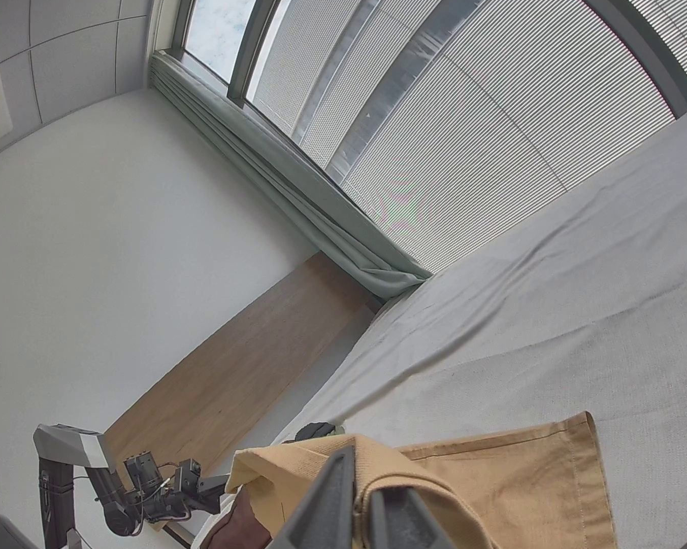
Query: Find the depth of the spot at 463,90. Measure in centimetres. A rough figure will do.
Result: It's 82 centimetres away.
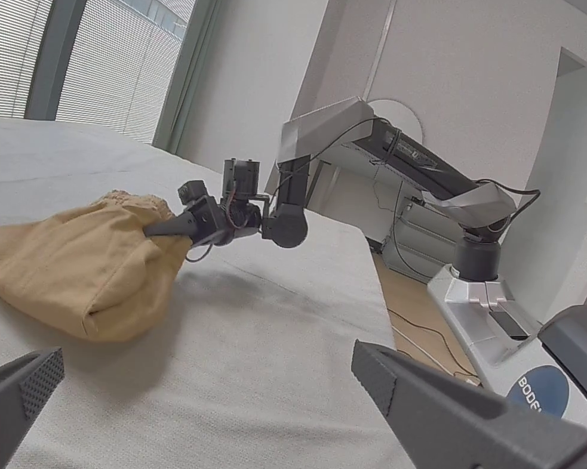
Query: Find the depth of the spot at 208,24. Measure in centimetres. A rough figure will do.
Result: It's 182 centimetres away.
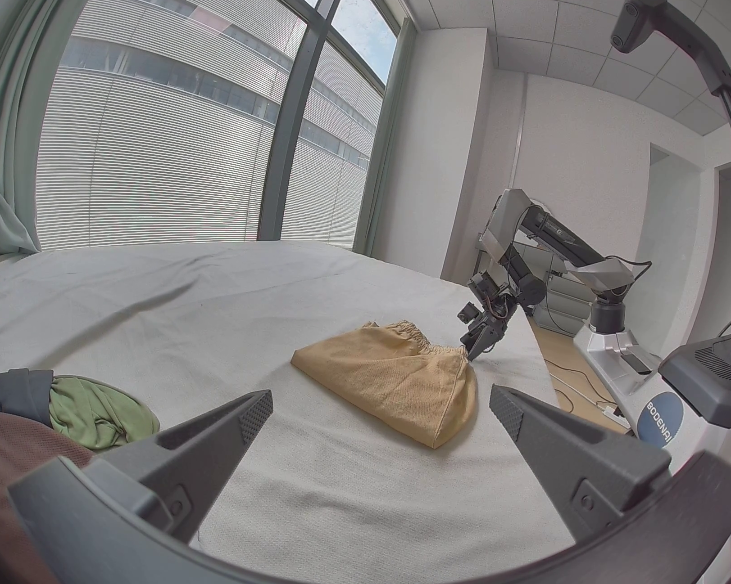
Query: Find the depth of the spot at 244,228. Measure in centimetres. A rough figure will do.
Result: It's 134 centimetres away.
